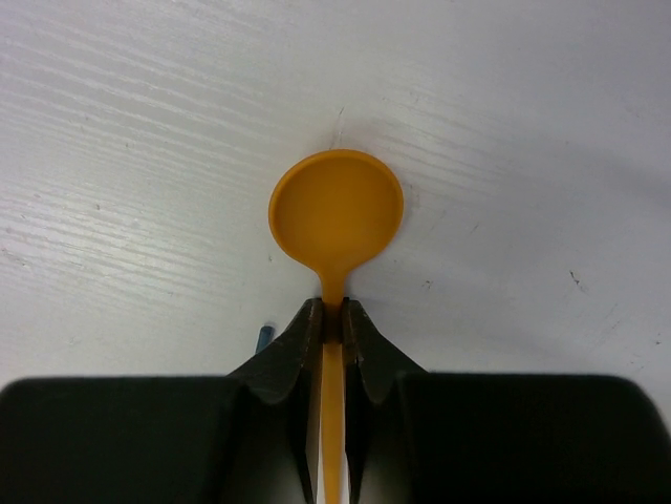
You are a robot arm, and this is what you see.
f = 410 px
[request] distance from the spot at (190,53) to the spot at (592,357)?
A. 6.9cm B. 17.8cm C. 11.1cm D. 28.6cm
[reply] B
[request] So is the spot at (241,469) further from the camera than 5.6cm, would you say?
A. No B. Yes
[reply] A
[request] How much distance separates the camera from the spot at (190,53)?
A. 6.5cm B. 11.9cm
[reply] B
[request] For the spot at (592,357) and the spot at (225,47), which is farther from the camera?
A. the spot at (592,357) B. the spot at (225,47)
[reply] A
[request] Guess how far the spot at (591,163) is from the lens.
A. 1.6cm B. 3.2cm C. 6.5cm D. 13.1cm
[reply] D
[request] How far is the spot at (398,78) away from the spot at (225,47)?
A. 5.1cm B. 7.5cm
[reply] A
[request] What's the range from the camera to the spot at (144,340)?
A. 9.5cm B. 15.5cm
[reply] B
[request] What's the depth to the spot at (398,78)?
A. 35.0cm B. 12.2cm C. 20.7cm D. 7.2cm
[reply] B
